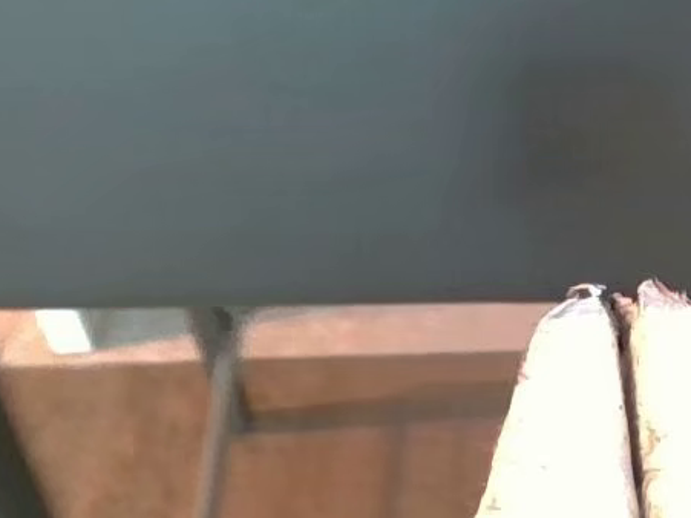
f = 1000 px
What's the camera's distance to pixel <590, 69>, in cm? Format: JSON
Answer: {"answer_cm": 26.3}
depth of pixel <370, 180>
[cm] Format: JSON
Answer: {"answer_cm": 29.5}
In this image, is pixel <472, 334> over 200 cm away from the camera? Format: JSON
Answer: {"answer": false}
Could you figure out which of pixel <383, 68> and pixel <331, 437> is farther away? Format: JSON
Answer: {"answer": "pixel <331, 437>"}
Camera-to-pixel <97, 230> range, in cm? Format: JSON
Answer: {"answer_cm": 31.9}
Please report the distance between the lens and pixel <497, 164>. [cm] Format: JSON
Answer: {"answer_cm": 28.6}
